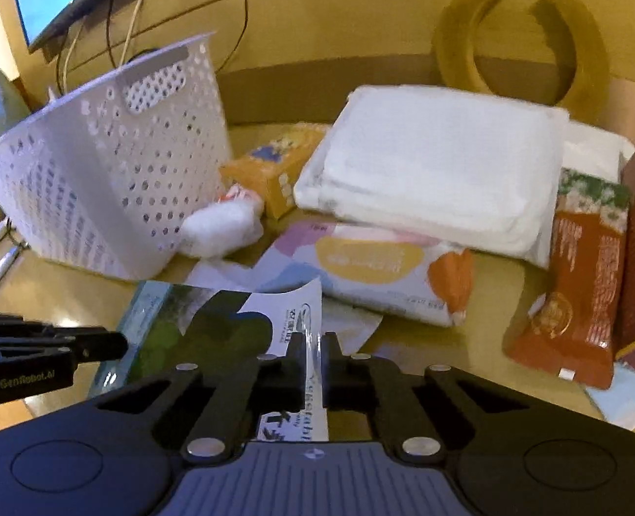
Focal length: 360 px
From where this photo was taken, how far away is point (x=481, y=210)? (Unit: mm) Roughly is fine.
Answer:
210 mm
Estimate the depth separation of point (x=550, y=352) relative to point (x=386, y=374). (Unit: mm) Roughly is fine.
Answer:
69 mm
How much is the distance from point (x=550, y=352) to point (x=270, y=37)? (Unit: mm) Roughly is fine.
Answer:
469 mm
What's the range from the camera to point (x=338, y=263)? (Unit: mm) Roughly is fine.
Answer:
234 mm
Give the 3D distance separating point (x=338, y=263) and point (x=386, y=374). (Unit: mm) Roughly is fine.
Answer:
150 mm
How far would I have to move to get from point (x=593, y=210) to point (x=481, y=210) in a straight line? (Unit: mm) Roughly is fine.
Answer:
83 mm
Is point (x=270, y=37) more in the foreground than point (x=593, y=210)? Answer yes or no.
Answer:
No
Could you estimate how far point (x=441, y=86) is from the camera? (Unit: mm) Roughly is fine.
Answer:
364 mm
